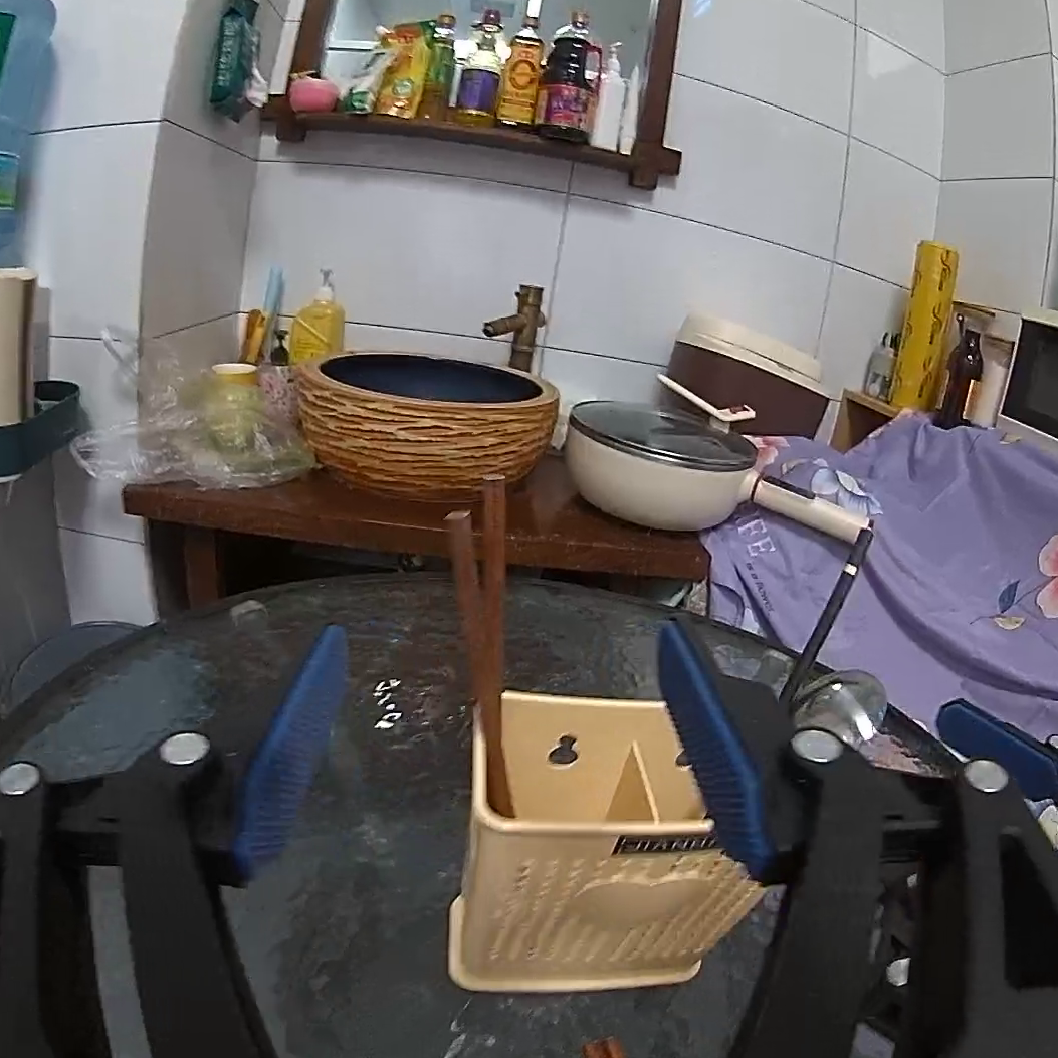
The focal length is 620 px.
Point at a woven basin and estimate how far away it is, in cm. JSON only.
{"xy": [396, 422], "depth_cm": 74.8}
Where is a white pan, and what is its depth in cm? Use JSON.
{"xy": [653, 467], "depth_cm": 77.7}
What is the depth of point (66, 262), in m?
0.661
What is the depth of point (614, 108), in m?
0.955
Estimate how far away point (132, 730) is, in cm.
34.9
